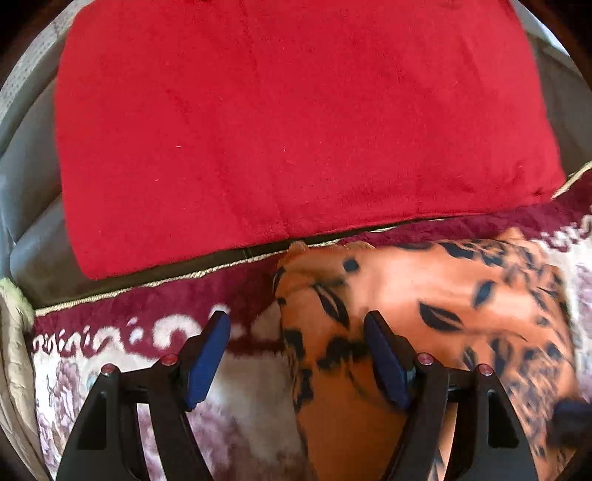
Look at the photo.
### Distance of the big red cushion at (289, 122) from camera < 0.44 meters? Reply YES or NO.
YES

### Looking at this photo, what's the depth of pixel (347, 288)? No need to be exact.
Pixel (347, 288) is at a depth of 0.13 meters.

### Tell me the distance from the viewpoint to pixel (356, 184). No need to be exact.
Pixel (356, 184) sits 0.22 meters from the camera.

